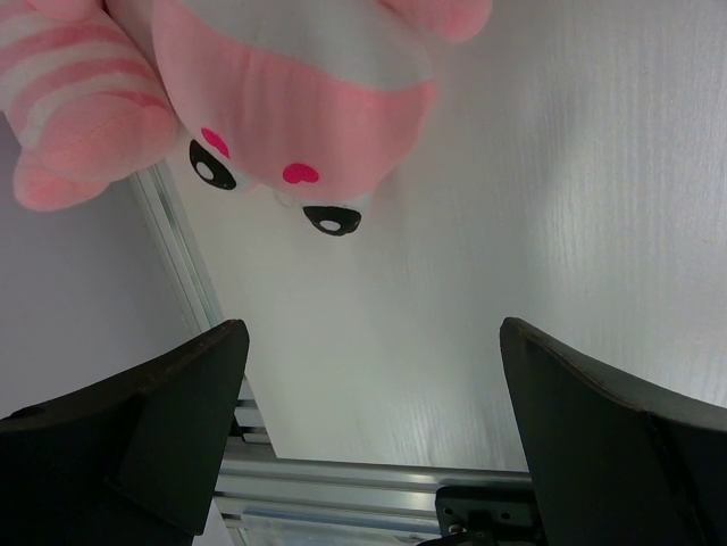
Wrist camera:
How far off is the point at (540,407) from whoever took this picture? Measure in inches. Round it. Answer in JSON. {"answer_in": 4}
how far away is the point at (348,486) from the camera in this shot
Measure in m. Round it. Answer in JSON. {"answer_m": 0.35}
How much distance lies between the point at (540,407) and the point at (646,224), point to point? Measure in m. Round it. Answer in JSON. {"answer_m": 0.15}
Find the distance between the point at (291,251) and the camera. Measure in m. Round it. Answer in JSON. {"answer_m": 0.27}
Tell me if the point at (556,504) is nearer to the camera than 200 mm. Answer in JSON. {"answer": true}
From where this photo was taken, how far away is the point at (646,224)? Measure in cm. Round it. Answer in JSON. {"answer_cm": 21}
